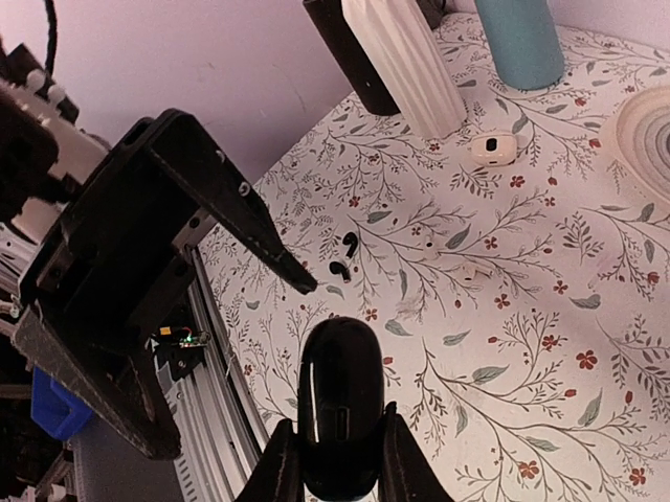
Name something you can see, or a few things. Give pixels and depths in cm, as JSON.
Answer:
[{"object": "charging case", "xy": [340, 403], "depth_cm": 7.7}, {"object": "white open case", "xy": [492, 147], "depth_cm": 36.3}]

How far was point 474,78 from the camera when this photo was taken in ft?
1.519

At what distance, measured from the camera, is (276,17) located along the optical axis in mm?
550

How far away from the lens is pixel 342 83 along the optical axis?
2.233 ft

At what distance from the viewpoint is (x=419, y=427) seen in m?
0.274

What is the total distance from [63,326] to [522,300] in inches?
12.57

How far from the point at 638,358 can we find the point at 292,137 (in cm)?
66.9

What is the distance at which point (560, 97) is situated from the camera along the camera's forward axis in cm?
36.0

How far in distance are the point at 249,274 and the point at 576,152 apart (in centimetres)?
45.0

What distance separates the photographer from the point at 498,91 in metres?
0.423

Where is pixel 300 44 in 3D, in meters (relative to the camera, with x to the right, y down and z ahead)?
(-0.067, -0.387, 0.600)

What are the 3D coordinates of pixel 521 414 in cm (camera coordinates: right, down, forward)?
(14.5, 13.0, 23.3)

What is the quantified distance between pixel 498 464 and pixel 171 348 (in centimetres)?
47.0

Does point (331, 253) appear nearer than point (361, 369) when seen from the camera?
No

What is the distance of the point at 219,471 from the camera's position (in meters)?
0.352

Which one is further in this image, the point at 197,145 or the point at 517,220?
the point at 517,220

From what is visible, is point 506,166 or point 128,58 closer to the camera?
point 506,166

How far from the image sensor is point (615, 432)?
0.183 m
